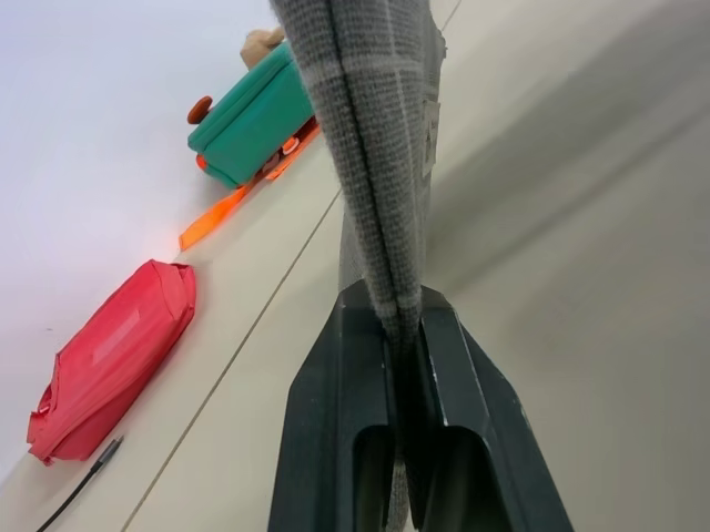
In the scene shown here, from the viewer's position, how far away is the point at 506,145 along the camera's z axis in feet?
0.767

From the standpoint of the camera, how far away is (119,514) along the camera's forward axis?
279mm

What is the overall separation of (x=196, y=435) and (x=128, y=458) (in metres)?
0.099

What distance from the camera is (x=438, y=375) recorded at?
62 mm

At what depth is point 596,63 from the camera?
224 mm

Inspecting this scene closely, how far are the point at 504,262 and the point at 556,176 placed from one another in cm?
4.8

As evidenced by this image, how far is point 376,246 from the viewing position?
6.4 centimetres

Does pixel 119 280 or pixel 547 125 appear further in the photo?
pixel 119 280

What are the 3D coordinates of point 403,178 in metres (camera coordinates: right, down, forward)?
(0.007, -0.013, 0.062)

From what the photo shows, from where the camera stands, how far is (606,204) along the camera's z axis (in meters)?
0.159

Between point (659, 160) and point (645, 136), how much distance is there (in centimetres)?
1.8

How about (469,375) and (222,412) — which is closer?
(469,375)

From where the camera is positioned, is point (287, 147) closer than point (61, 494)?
No

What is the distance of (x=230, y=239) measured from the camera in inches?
20.80

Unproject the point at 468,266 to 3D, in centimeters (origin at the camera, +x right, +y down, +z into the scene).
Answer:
(5.2, -0.2, 19.3)

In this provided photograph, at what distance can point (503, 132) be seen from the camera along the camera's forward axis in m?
0.245

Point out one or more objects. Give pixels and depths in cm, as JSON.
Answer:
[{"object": "grey plaid pouch", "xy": [372, 133], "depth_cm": 6.0}]

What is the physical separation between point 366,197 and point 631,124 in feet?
0.557
